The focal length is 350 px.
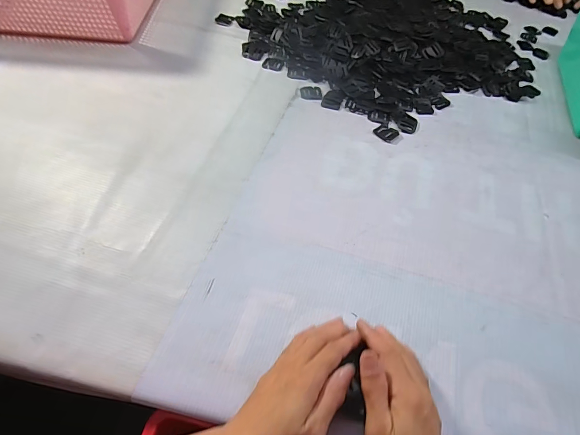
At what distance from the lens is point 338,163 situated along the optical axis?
0.49 m

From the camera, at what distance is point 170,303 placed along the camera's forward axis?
36.7 cm

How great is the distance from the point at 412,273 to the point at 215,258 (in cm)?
22.5

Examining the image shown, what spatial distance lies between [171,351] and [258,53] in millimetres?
526

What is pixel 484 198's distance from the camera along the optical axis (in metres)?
0.46

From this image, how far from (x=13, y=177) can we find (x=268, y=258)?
329 mm

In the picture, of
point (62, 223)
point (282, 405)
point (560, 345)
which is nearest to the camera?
point (282, 405)

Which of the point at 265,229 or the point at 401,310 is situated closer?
the point at 401,310

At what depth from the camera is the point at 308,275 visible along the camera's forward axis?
0.39 m

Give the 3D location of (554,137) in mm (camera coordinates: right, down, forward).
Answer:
(432, -131, 541)

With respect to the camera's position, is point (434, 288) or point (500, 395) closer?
point (500, 395)

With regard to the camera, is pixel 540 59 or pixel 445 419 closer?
pixel 445 419

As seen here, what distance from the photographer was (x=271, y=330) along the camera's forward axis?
1.161 ft

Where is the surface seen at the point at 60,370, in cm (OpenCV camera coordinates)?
(-20.2, 13.6, 32.7)

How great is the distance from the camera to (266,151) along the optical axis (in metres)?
0.50

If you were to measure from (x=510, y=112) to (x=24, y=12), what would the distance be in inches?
36.06

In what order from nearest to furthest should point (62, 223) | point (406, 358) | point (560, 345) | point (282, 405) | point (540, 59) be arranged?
point (282, 405)
point (406, 358)
point (560, 345)
point (62, 223)
point (540, 59)

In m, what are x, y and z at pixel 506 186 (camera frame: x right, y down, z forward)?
(0.304, -0.044, 0.471)

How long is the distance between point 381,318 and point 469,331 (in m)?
0.09

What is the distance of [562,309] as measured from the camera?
1.215 ft

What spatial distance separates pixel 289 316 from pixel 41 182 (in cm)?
34.3

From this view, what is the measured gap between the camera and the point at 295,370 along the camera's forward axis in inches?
11.21

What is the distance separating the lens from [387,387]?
272 millimetres
